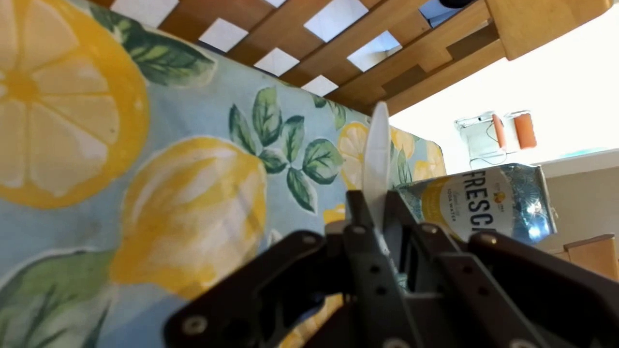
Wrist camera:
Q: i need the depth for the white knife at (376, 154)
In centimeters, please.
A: 16.1 cm.
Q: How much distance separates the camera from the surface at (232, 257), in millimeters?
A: 163 mm.
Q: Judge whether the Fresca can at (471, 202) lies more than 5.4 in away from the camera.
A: Yes.
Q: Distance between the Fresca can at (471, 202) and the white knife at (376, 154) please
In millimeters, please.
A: 153 mm.
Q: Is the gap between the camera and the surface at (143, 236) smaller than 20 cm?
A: Yes.
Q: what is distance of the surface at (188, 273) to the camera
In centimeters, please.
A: 14.3 cm.
